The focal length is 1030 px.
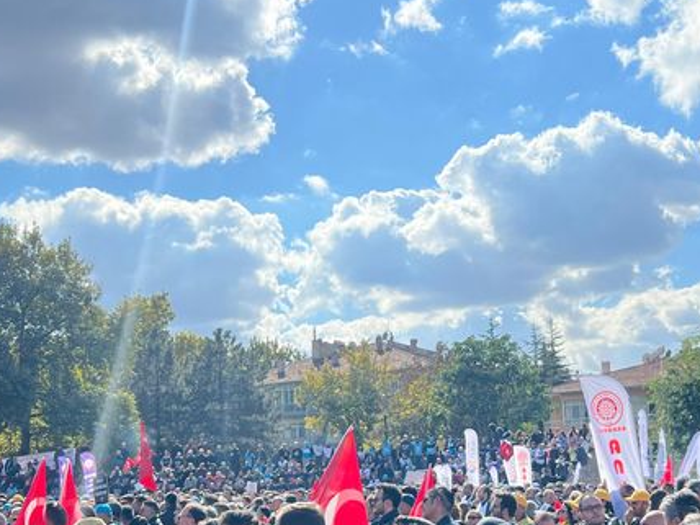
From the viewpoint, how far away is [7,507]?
54.4 feet

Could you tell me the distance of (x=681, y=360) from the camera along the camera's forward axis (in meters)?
46.7

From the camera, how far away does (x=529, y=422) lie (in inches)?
2610

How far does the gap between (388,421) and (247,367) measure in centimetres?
1345

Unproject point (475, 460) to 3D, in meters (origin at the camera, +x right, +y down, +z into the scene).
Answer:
(2.92, 4.63, 23.63)

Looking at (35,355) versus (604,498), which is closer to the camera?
(604,498)

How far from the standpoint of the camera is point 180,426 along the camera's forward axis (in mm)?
66234

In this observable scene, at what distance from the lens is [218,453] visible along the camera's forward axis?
6279 cm

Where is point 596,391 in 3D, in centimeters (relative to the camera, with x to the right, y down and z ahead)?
(377, 198, 1553)

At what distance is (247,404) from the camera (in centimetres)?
6797

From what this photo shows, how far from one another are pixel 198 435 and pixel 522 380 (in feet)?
70.1

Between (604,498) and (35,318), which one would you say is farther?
(35,318)

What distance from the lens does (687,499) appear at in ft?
28.0

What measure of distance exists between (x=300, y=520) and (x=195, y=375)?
6264 centimetres

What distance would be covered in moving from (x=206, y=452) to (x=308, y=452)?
809 cm

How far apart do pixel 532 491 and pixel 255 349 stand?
54.8 metres

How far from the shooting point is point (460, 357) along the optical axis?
220ft

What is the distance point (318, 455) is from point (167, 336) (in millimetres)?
21569

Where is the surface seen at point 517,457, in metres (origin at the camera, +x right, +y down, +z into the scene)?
(3.71, 4.32, 22.40)

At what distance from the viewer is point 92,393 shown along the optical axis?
5397 centimetres
